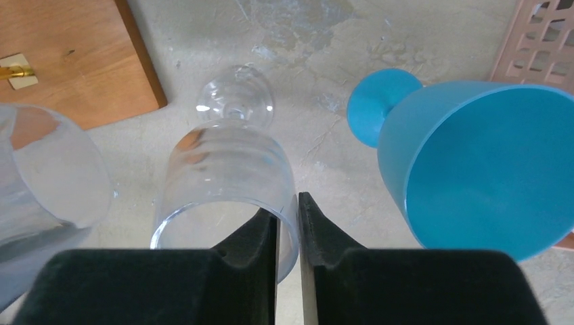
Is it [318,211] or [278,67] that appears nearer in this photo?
[318,211]

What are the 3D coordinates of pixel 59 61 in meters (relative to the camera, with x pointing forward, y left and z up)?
(0.243, 0.195, 0.088)

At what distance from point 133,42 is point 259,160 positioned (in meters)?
0.178

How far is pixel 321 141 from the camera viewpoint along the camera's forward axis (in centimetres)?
28.8

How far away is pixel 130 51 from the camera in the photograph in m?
0.240

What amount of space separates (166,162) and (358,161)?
19.4cm

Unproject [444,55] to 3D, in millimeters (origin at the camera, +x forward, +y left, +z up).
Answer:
(257, -134, 99)

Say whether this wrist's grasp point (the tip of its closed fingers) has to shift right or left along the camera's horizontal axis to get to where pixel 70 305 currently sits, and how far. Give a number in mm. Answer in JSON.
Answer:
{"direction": "left", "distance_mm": 22}

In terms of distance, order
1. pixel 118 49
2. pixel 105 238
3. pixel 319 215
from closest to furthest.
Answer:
pixel 319 215 < pixel 118 49 < pixel 105 238

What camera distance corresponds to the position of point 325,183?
0.304 meters

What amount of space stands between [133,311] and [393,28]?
0.276 metres

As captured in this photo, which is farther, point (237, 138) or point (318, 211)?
point (237, 138)

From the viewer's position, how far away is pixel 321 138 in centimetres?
28.7

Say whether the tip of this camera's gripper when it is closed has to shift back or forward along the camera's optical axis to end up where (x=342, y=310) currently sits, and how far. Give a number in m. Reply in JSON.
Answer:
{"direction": "back", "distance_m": 0.110}

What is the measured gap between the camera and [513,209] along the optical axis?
0.148 m

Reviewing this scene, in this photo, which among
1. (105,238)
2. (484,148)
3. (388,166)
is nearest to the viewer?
(388,166)

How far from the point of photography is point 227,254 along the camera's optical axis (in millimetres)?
74

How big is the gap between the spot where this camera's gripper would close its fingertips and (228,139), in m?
0.043

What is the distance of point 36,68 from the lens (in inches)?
9.68

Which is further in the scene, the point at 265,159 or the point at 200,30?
the point at 200,30

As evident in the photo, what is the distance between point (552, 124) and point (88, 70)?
31.4cm

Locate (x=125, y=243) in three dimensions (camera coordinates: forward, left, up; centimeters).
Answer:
(33.6, 19.2, -8.7)

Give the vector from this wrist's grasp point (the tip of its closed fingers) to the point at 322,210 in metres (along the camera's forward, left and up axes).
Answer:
(0.167, -0.034, -0.031)

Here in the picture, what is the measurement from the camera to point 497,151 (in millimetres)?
167

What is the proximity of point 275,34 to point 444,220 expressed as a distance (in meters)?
0.196

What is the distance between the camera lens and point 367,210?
316 mm

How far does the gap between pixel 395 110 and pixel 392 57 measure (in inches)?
4.58
